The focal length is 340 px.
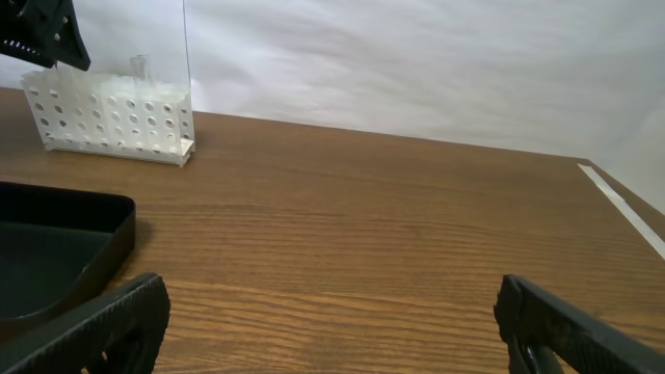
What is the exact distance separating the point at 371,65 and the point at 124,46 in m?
0.404

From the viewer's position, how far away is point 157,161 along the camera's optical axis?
17.72 inches

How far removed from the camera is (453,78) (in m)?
0.577

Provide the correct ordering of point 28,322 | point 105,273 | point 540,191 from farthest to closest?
point 540,191 > point 105,273 > point 28,322

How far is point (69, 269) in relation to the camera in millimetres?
291

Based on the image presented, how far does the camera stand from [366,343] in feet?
0.898

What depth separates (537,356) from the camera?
0.083 meters

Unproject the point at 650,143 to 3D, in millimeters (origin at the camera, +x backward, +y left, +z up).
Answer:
(-619, -586, 85)

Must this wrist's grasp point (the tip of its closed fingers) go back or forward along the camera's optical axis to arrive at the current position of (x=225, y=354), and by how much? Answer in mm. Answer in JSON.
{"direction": "forward", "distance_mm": 150}

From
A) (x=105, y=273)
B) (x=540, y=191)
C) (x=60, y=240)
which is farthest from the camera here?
(x=540, y=191)

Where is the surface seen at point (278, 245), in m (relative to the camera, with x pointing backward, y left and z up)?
(-0.352, 0.053, -0.057)

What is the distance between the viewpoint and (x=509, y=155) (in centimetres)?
63.6

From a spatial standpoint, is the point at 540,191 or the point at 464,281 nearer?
the point at 464,281

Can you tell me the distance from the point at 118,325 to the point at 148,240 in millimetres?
288

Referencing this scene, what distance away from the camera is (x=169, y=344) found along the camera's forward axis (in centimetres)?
25.0

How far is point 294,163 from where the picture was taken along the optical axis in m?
0.499

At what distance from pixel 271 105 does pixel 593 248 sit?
0.523 metres

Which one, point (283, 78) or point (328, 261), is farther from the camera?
point (283, 78)

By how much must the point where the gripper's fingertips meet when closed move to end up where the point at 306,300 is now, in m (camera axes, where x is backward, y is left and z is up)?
(-0.200, 0.022, -0.067)

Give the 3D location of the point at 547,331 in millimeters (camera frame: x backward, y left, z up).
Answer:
(-75, -48, -32)

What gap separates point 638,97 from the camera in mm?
595

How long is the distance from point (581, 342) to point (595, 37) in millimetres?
663

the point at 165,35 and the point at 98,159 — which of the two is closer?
the point at 98,159

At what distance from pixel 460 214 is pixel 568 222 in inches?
6.31

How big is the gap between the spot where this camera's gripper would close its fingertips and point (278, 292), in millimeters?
217

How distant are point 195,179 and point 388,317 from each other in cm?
28.9

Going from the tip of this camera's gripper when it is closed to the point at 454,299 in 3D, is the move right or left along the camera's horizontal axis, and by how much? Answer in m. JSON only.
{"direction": "right", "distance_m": 0.118}
